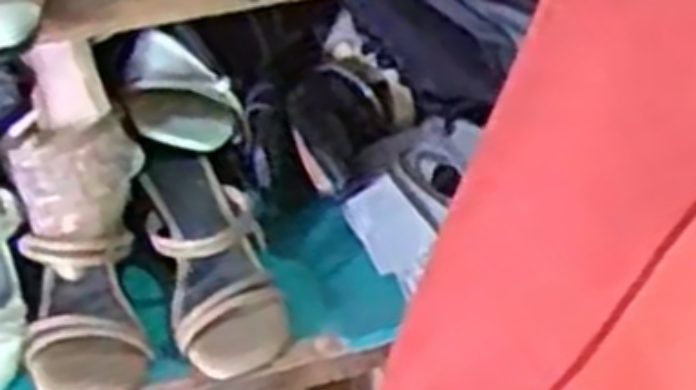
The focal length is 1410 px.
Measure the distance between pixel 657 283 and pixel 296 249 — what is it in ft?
1.166

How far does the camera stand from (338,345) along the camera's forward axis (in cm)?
105.0

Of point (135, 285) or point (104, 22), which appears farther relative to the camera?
point (135, 285)

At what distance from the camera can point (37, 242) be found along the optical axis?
103.2 centimetres

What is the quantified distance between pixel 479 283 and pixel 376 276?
0.386 feet

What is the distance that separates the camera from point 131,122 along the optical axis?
1087 millimetres

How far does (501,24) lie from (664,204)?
339 mm

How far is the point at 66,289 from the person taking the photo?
3.347ft

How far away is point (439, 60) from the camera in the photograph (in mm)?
1153

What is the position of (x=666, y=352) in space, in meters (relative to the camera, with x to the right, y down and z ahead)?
(0.190, 0.094, 0.829)

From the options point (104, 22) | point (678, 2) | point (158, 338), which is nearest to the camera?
point (678, 2)

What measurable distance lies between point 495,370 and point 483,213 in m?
0.119

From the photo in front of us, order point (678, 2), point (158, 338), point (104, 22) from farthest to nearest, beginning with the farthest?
point (158, 338)
point (104, 22)
point (678, 2)

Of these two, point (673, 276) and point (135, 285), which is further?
point (135, 285)

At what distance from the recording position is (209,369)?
102.3 centimetres

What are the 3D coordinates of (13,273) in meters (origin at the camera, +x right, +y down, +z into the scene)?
(-0.246, 0.058, 1.056)

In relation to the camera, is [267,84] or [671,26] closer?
[671,26]

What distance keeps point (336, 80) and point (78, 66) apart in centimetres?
20.1

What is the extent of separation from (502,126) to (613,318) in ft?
0.474

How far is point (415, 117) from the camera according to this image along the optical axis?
1.172 metres

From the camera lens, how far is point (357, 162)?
1.148m

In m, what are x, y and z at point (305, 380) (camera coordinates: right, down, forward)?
(-0.032, 0.138, 1.055)

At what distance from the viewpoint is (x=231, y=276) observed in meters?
1.042
